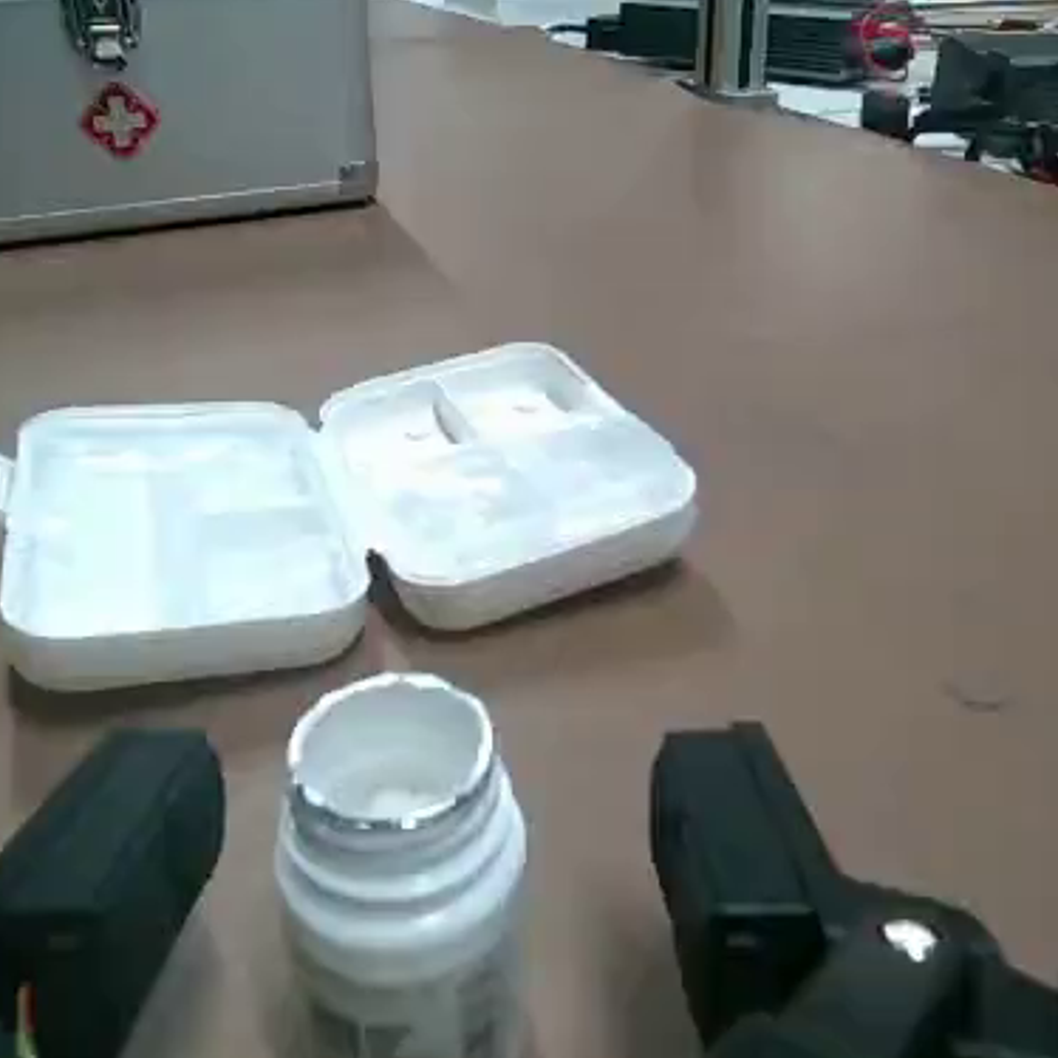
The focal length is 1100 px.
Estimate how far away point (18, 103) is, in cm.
48.7
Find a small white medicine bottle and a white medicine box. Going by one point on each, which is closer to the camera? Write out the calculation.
Small white medicine bottle: pixel (403, 869), depth: about 12.9 cm
White medicine box: pixel (332, 510), depth: about 26.7 cm
Compare the depths: 12.9 < 26.7
Answer: small white medicine bottle
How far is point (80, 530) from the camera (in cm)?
25.4
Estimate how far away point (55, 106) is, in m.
0.49
